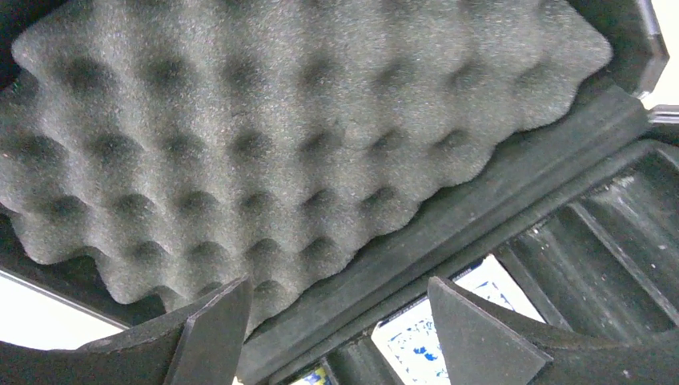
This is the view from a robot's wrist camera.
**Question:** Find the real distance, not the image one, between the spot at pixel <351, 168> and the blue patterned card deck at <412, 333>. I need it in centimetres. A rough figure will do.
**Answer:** 11 centimetres.

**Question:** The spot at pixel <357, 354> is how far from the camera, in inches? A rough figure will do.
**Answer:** 10 inches.

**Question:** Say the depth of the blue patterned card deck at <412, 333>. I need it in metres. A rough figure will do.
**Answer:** 0.22 metres.

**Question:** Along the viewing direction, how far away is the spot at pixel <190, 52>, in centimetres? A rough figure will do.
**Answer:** 15 centimetres.

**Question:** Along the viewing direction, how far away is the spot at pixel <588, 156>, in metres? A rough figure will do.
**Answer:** 0.17 metres.

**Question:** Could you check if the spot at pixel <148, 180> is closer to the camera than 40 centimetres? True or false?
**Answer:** True.

